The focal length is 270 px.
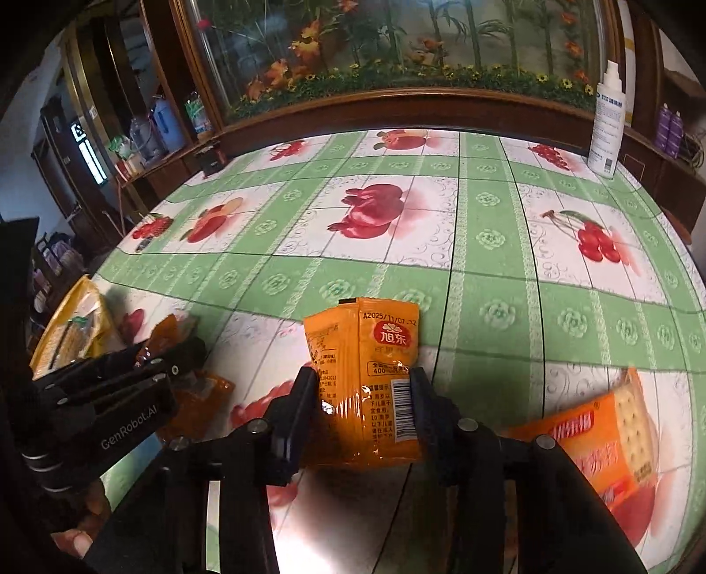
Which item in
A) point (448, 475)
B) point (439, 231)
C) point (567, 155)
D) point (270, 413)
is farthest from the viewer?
point (567, 155)

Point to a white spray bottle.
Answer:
(609, 128)

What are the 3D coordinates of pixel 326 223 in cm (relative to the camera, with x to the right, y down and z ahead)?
(-2.9, -7.0, 22.7)

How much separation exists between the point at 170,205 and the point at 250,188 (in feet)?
0.699

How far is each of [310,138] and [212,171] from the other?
0.676ft

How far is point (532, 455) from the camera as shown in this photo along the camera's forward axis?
6.0cm

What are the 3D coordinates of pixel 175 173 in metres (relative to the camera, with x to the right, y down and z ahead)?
(-0.994, -0.703, 1.091)

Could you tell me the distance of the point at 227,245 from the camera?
0.239 m

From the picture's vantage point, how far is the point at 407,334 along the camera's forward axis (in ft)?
0.423

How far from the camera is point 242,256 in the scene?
22.1 cm

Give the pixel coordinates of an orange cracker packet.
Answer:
(591, 442)

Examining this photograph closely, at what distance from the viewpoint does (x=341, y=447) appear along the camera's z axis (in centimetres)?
9.9

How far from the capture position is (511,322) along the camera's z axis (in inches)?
5.39

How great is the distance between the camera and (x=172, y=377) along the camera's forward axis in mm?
120

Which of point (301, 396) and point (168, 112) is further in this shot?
point (168, 112)

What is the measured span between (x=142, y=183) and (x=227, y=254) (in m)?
2.029

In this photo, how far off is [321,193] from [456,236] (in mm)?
152

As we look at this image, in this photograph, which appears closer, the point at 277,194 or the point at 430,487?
the point at 430,487

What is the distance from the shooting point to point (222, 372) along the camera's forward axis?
0.149 meters

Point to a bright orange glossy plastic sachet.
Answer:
[369, 380]
